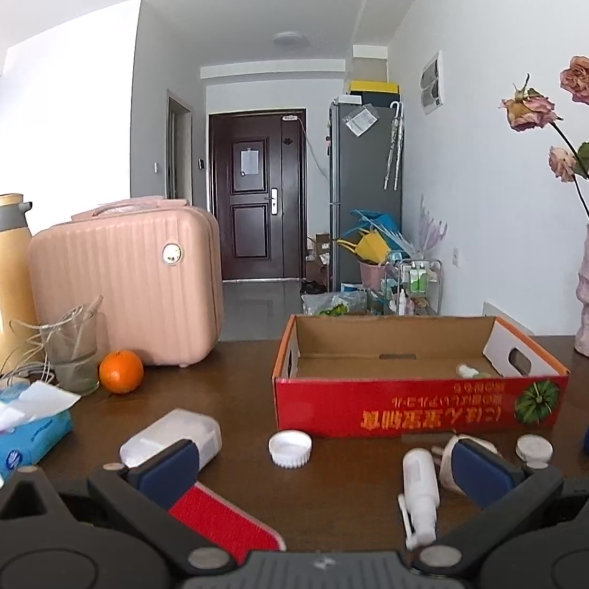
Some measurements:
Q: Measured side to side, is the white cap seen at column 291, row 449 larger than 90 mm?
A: no
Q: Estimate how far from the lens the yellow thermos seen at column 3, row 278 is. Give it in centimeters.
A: The depth is 49 cm.
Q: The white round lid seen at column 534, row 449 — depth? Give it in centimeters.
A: 36 cm.
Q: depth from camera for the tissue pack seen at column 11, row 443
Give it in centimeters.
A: I'd say 29 cm.
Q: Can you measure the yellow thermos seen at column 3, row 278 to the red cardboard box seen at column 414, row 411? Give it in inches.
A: About 26 in.
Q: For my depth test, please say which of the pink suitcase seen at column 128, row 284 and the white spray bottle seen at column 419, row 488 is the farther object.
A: The pink suitcase is the more distant one.
